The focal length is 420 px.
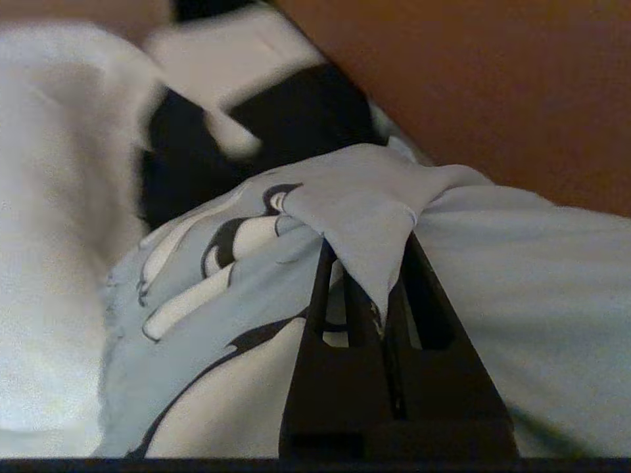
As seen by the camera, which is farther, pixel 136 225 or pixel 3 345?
pixel 136 225

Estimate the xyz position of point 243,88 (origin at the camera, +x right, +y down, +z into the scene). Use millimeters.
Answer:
(-153, -318, 925)

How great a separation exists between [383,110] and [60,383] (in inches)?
25.11

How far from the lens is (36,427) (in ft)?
1.730

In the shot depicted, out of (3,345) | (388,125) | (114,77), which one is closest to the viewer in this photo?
(3,345)

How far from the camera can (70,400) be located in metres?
0.538

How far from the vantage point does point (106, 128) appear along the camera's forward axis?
86.5 centimetres

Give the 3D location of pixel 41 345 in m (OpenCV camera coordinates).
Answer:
(-0.335, 0.134, 0.537)

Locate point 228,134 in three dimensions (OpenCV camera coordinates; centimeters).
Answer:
(-16.9, -20.0, 84.8)

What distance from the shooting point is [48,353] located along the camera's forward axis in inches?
21.22

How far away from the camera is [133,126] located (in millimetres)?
925

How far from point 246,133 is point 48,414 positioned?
0.553m

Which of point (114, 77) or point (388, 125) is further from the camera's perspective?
point (114, 77)

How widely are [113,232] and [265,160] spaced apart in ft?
0.927

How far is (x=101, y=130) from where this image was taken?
84.6 centimetres

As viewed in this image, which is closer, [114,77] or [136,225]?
[136,225]

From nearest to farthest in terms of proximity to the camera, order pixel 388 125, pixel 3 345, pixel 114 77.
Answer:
1. pixel 3 345
2. pixel 388 125
3. pixel 114 77

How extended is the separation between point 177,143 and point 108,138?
0.468 feet

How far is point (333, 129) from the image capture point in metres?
0.820

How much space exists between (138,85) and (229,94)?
0.232 metres

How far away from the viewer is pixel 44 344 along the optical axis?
54.0cm

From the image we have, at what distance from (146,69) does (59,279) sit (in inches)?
24.65

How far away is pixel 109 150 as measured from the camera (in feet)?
2.737
